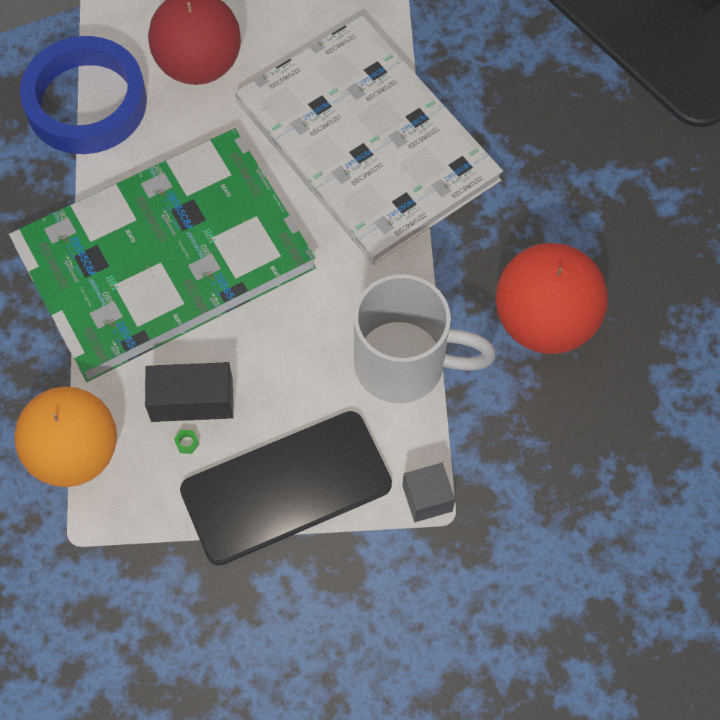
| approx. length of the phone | 14.6 centimeters |
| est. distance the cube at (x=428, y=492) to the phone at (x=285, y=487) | 10.7 centimeters |
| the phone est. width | 7.2 centimeters |
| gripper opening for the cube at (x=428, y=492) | 3.3 centimeters |
